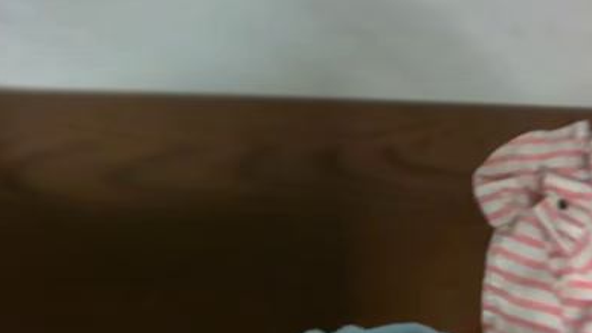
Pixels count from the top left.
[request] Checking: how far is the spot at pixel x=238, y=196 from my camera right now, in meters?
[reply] About 0.540m.
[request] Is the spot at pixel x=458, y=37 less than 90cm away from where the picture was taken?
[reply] Yes
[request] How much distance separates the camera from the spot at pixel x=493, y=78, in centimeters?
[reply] Its depth is about 57.2cm.
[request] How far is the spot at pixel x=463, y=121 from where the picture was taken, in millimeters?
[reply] Its depth is about 604mm.
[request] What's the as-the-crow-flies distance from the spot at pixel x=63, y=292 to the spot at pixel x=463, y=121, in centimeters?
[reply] Around 48.0cm, point to point.
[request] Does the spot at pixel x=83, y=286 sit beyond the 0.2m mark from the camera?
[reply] Yes
